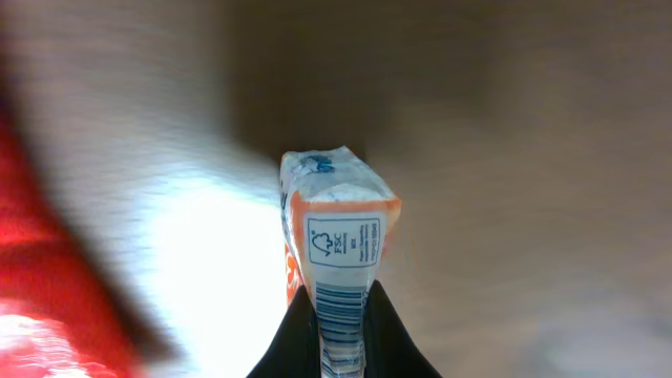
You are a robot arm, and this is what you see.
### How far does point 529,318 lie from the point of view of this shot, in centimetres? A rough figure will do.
18

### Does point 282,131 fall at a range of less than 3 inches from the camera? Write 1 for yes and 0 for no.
0

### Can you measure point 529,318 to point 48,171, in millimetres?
224

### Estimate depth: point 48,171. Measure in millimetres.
112

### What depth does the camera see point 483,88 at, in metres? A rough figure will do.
0.13

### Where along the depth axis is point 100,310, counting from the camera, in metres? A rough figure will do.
0.13

